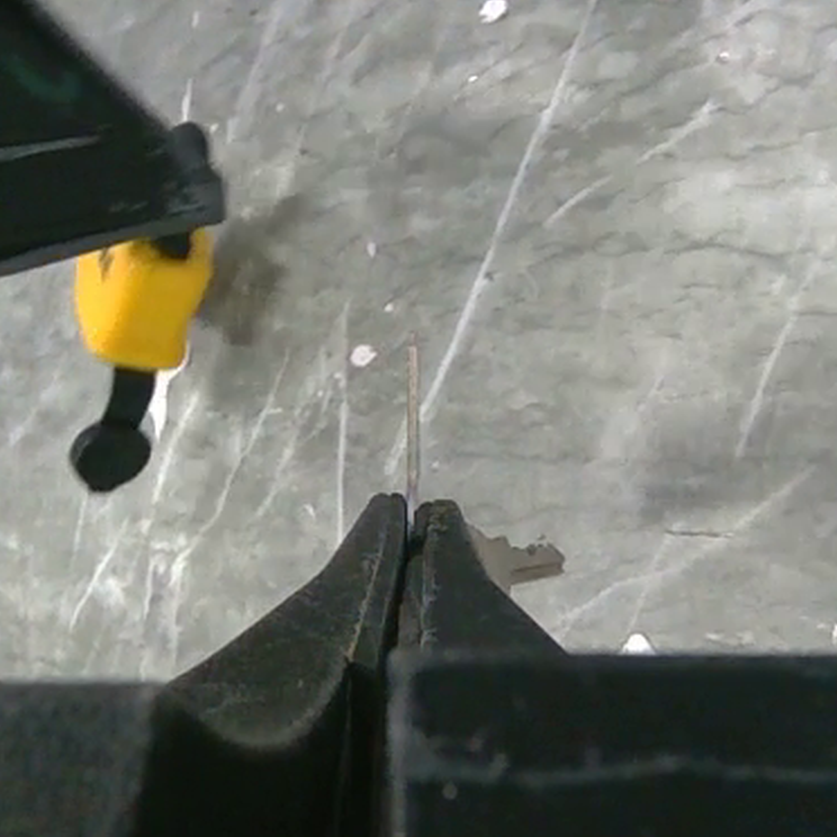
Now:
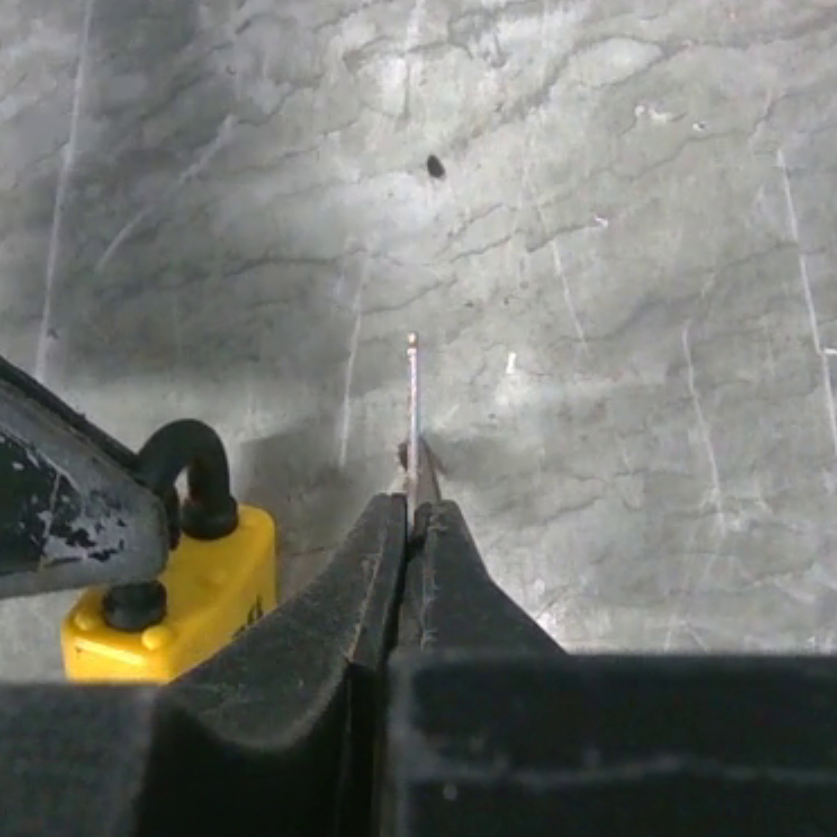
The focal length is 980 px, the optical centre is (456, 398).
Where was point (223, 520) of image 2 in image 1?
moved
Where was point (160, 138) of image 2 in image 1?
[636, 115]
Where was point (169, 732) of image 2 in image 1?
on the gripper
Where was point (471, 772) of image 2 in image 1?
on the gripper
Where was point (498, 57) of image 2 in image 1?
out of view
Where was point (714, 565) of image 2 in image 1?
out of view
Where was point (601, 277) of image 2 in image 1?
out of view
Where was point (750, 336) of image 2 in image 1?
out of view
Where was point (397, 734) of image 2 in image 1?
on the gripper
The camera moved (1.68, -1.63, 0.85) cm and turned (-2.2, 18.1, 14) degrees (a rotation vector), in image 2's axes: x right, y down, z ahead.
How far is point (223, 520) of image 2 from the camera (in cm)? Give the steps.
Match in image 1: it moved, so can't triangulate
Estimated depth ≈ 18.4 cm
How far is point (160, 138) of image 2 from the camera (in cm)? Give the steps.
Match in image 1: (636, 115)
Lens distortion: small
Without the rotation = (636, 115) rotated by (2.2, -18.1, -14) degrees = (247, 75)
Parallax in x = 247 − 160 = 87 px
Pixels from centre = 247 − 456 = -209 px
Depth = (focal length × move right − pixels from centre × move ahead) ÷ parallax = (980 × 1.68 − (-209) × 0.85) ÷ 87 = (1646.4 − (-177.65)) ÷ 87 = 1824.05 ÷ 87 = 21.0 cm
